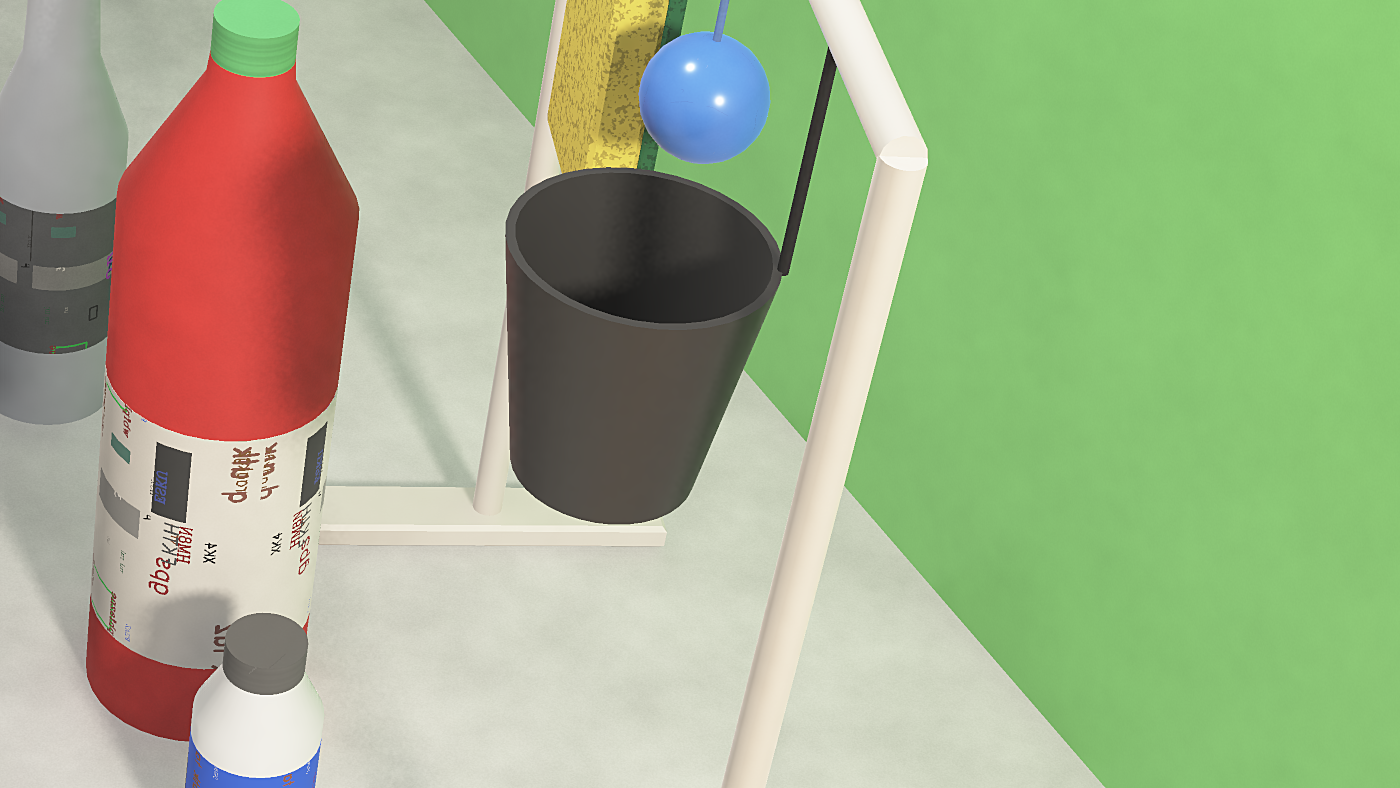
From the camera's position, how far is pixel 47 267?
127.3 centimetres

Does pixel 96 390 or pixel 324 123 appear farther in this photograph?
pixel 324 123

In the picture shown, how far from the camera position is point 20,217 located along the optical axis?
4.130 ft

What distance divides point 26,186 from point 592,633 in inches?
12.08

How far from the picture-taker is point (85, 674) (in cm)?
120.4

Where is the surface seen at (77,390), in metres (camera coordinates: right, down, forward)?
(-0.278, -0.002, 1.320)

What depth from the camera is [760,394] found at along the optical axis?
1436 millimetres

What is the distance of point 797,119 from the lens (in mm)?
1366

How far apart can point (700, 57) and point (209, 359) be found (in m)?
0.238

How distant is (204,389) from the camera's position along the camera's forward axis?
3.535 feet

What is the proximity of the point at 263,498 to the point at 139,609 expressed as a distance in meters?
0.076

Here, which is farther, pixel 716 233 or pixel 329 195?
pixel 329 195

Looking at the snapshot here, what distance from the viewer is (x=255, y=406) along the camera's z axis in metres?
1.086

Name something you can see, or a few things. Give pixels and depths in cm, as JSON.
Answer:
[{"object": "cup", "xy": [616, 379], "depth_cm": 85.2}]

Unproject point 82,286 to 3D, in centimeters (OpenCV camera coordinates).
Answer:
(-26.9, -4.7, 128.5)

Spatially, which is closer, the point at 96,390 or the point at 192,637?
the point at 192,637

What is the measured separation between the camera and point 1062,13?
3.881ft

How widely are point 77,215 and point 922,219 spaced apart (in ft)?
1.197
